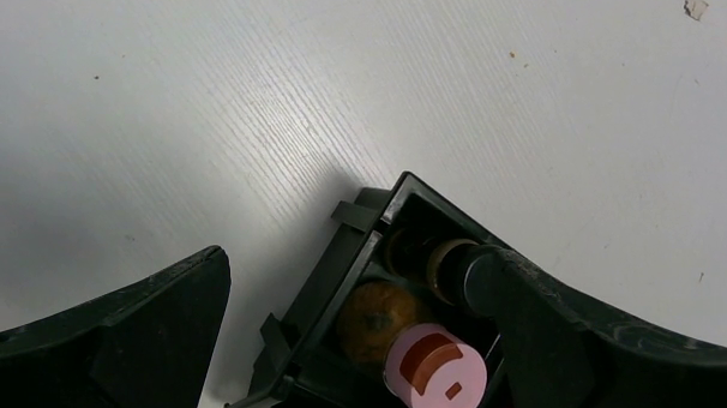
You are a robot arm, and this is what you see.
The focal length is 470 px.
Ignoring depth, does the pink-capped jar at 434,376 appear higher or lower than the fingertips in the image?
The pink-capped jar at 434,376 is lower in the image.
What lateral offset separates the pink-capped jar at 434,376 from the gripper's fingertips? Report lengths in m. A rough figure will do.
Something like 0.04 m right.
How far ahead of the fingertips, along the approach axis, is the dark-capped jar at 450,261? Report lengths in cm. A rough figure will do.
6 cm ahead.
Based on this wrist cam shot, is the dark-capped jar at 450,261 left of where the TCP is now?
no
